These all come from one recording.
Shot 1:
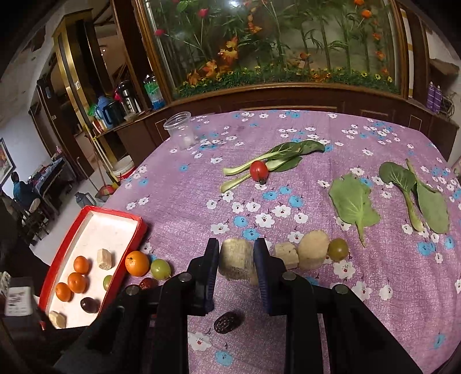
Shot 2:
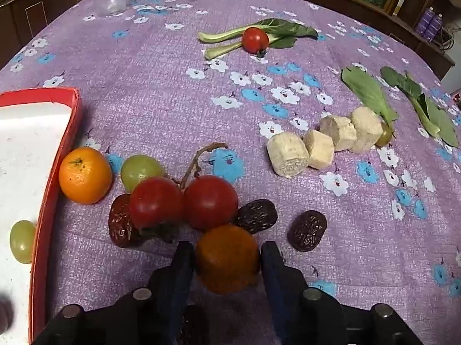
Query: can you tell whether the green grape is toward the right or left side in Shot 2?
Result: Left
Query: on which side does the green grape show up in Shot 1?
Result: Right
